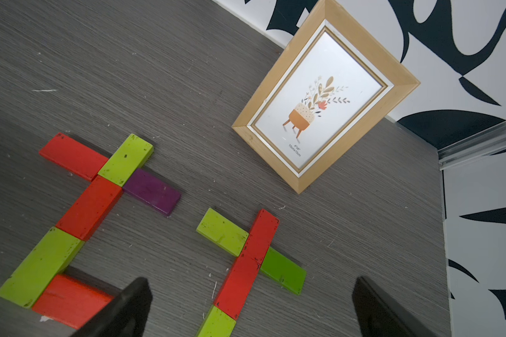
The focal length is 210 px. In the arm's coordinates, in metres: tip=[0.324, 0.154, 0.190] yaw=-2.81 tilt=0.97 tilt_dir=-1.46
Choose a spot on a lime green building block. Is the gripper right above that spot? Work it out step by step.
Lime green building block: at (52, 255)
Spot straight below the gripper: (211, 283)
Offset right in the image: about -0.154 m
Offset up in the image: about 0.021 m
Image right, in the arm's axes = (cos(yaw), sin(yaw)) = (cos(-2.81), sin(-2.81)) = (-0.946, -0.326)
Image up, in the arm's axes = (-sin(yaw), cos(yaw)) = (0.326, -0.946)
Move = offset right * image right + offset up * image up = -0.154 * (-0.946, -0.326) + 0.021 * (0.326, -0.946) = (0.153, 0.030) m
New position = tip + move = (0.324, 0.154) + (0.153, 0.030) = (0.477, 0.184) m
Distance to move = sqrt(0.153^2 + 0.030^2) = 0.156 m
Lined up (within 0.02 m)? 0.156 >= 0.02, so no
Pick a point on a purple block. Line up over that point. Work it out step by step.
Purple block: at (144, 186)
Spot straight below the gripper: (211, 283)
Offset right in the image: about -0.089 m
Offset up in the image: about 0.094 m
Image right, in the arm's axes = (cos(yaw), sin(yaw)) = (cos(-2.81), sin(-2.81)) = (-0.946, -0.326)
Image up, in the arm's axes = (-sin(yaw), cos(yaw)) = (0.326, -0.946)
Move = offset right * image right + offset up * image up = -0.089 * (-0.946, -0.326) + 0.094 * (0.326, -0.946) = (0.115, -0.060) m
New position = tip + move = (0.324, 0.154) + (0.115, -0.060) = (0.439, 0.094) m
Distance to move = sqrt(0.115^2 + (-0.060)^2) = 0.130 m
Lined up already (within 0.02 m)? 0.130 >= 0.02, so no
